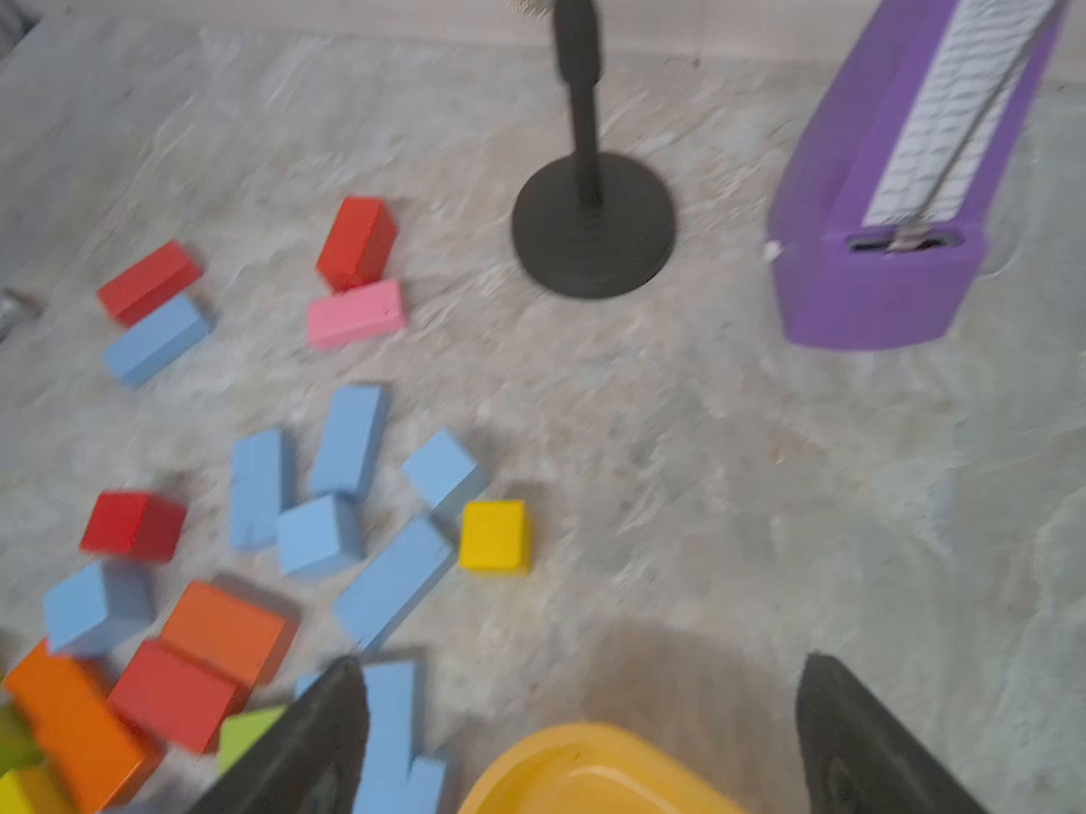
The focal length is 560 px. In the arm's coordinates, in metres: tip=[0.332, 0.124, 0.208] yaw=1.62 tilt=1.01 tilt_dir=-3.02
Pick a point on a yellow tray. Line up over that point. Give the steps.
Yellow tray: at (582, 776)
Spot straight below the gripper: (630, 705)
Error right in the image ~ -0.022 m
Error up in the image ~ -0.026 m
Image right, in the arm's axes = (cos(yaw), sin(yaw)) = (cos(1.62), sin(1.62)) = (-0.049, 0.999)
Image up, in the arm's axes = (-sin(yaw), cos(yaw)) = (-0.999, -0.049)
Move = error right * image right + error up * image up = -0.022 * (-0.049, 0.999) + (-0.026) * (-0.999, -0.049) = (0.027, -0.021) m
New position = tip + move = (0.332, 0.124) + (0.027, -0.021) = (0.359, 0.103) m
Length of the move = sqrt(0.027**2 + (-0.021)**2) = 0.034 m
Lined up already (within 0.02 m)? 0.034 >= 0.02, so no
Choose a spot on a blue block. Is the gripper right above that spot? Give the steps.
Blue block: at (171, 328)
Spot straight below the gripper: (630, 705)
Error right in the image ~ -0.305 m
Error up in the image ~ 0.203 m
Image right, in the arm's axes = (cos(yaw), sin(yaw)) = (cos(1.62), sin(1.62)) = (-0.049, 0.999)
Image up, in the arm's axes = (-sin(yaw), cos(yaw)) = (-0.999, -0.049)
Move = error right * image right + error up * image up = -0.305 * (-0.049, 0.999) + 0.203 * (-0.999, -0.049) = (-0.188, -0.315) m
New position = tip + move = (0.332, 0.124) + (-0.188, -0.315) = (0.144, -0.191) m
Length of the move = sqrt((-0.188)**2 + (-0.315)**2) = 0.367 m
Lined up (within 0.02 m)? 0.367 >= 0.02, so no
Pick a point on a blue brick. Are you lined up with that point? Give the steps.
Blue brick: at (100, 606)
Spot straight below the gripper: (630, 705)
Error right in the image ~ -0.267 m
Error up in the image ~ 0.037 m
Image right, in the arm's axes = (cos(yaw), sin(yaw)) = (cos(1.62), sin(1.62)) = (-0.049, 0.999)
Image up, in the arm's axes = (-sin(yaw), cos(yaw)) = (-0.999, -0.049)
Move = error right * image right + error up * image up = -0.267 * (-0.049, 0.999) + 0.037 * (-0.999, -0.049) = (-0.024, -0.269) m
New position = tip + move = (0.332, 0.124) + (-0.024, -0.269) = (0.308, -0.145) m
Length of the move = sqrt((-0.024)**2 + (-0.269)**2) = 0.270 m
Lined up (within 0.02 m)? 0.270 >= 0.02, so no
